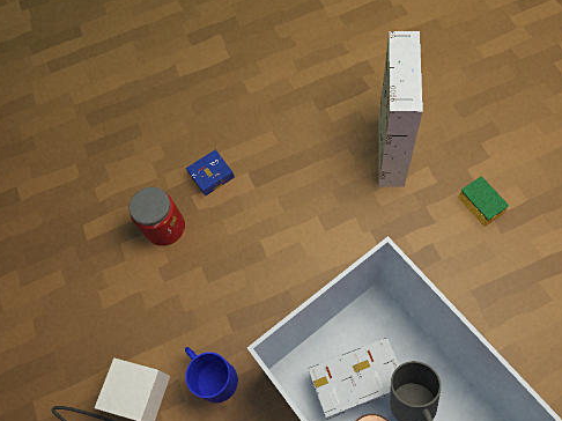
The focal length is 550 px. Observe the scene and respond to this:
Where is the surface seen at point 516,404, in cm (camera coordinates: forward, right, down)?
(88.9, 38.8, 31.9)

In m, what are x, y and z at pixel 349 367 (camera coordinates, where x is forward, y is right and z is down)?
(0.998, 0.126, 0.287)

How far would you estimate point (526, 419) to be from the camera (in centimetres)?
89.1

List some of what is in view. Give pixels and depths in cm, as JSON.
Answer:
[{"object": "jar", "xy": [156, 216], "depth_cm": 110.4}, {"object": "mug", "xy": [211, 376], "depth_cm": 107.6}, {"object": "box", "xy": [211, 172], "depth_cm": 124.1}]

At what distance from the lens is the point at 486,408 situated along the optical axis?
1.00 metres

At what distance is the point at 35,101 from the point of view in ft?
4.62

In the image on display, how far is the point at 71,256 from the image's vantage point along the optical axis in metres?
1.22

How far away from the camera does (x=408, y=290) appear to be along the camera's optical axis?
3.280 feet

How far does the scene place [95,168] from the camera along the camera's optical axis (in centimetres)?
130.8

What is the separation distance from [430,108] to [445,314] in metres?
0.57

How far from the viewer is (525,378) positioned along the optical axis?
1.02 metres

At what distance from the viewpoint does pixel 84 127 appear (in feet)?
4.46

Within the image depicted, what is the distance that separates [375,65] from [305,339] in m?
0.69
